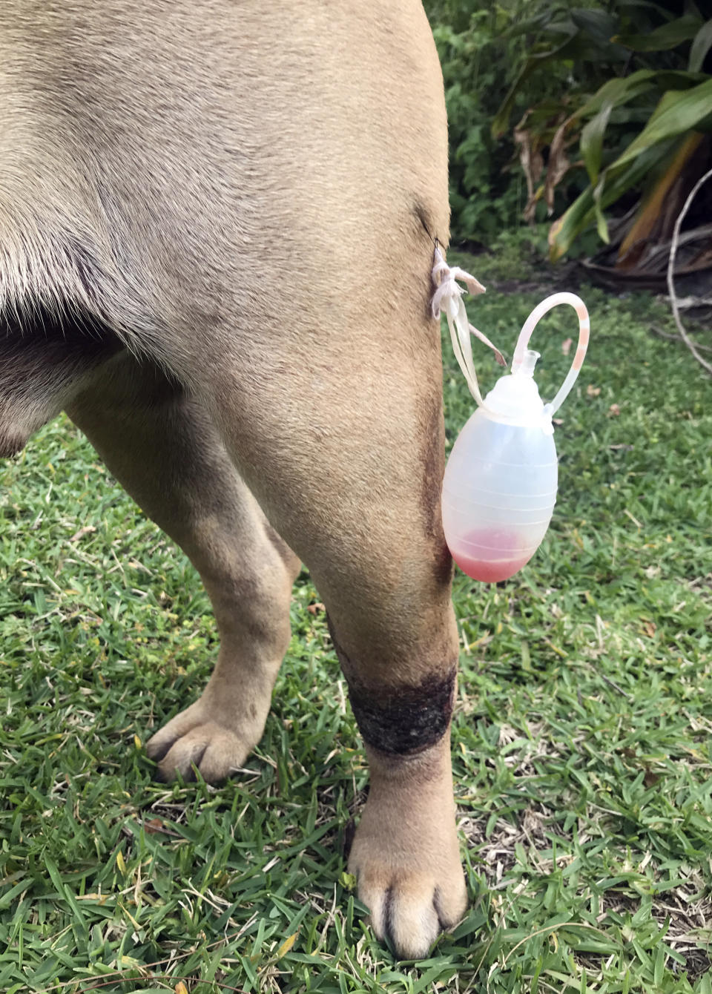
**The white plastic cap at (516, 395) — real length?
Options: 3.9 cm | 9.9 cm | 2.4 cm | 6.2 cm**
3.9 cm

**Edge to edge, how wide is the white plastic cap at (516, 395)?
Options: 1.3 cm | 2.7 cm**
2.7 cm

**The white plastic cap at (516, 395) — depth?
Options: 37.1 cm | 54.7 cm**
54.7 cm

